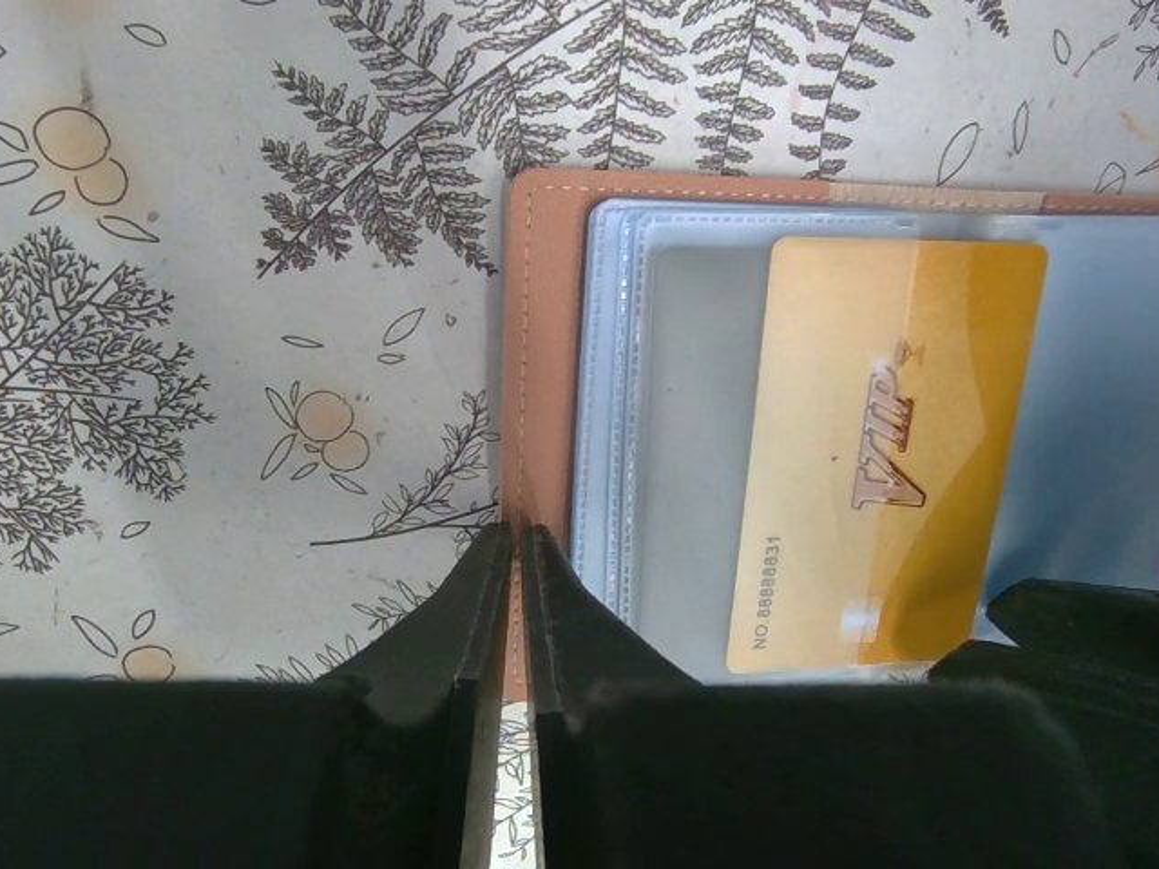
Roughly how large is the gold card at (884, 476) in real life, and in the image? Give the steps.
Actual size: about 8.4 cm
Edges: (863, 663), (911, 242)
Apparent size = sqrt((911 - 863)^2 + (663 - 242)^2) = 424 px
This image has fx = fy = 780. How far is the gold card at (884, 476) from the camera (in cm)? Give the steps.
Depth = focal length * actual size / apparent size = 780 * 8.4 / 424 = 15.5 cm
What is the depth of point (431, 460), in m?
0.15
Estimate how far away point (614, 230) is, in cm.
13.4
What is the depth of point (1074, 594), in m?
0.15
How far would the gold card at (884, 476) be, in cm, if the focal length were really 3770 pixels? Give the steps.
Depth = focal length * actual size / apparent size = 3770 * 8.4 / 424 = 74.7 cm
